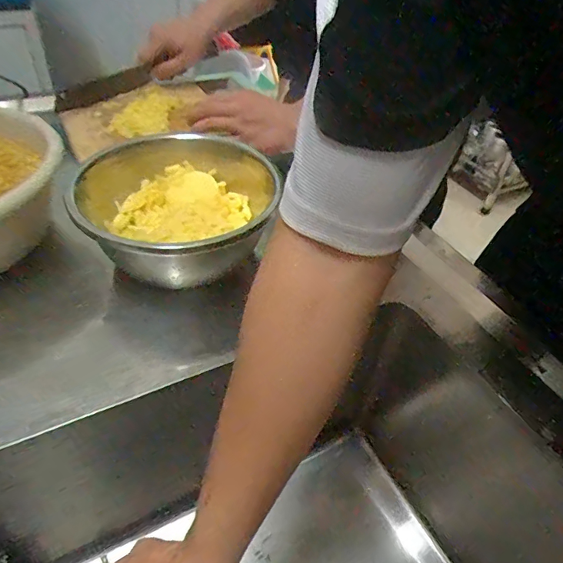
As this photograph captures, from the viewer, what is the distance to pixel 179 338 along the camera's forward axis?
428 millimetres

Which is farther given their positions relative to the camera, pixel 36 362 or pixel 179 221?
pixel 179 221

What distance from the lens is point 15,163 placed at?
19.66 inches

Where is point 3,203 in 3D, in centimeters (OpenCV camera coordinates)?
(-24.6, -6.9, 39.4)

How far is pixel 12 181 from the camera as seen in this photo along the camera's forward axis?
0.49 meters

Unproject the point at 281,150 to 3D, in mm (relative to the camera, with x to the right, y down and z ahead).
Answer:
(1, -181, 613)

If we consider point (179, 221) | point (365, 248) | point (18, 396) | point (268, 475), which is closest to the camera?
point (365, 248)

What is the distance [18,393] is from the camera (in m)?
0.37

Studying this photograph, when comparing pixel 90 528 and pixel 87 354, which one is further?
pixel 90 528

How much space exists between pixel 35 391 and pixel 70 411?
38 mm

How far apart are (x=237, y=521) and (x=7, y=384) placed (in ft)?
0.75

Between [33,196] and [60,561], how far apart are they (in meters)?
0.40

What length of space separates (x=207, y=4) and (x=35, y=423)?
716 mm

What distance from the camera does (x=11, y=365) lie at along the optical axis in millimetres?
395

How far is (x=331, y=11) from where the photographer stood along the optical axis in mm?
231

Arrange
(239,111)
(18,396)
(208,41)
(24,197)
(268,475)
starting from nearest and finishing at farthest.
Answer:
(268,475)
(18,396)
(24,197)
(239,111)
(208,41)

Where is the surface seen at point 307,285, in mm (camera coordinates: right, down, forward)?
(16, 3, 277)

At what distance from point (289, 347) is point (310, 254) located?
0.06 meters

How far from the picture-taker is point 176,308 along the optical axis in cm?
45.8

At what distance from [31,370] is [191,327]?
143 mm

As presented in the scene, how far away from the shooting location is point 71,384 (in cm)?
38.1

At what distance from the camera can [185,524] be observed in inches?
21.20

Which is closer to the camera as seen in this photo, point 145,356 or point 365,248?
point 365,248
